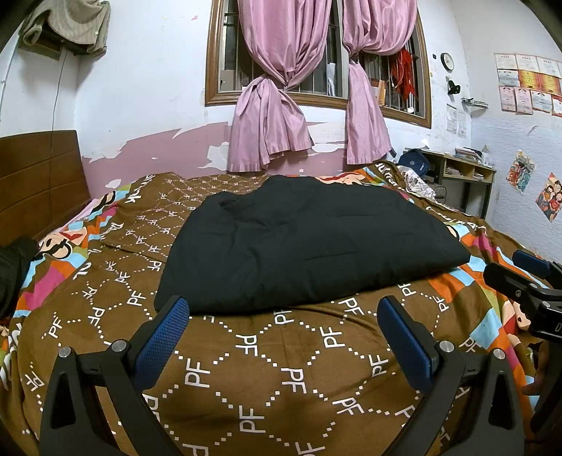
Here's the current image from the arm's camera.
* **large black padded garment visible:** Yes.
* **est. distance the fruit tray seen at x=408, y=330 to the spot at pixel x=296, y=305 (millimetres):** Fruit tray not visible.
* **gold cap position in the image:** Gold cap not visible.
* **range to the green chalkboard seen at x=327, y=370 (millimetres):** Green chalkboard not found.
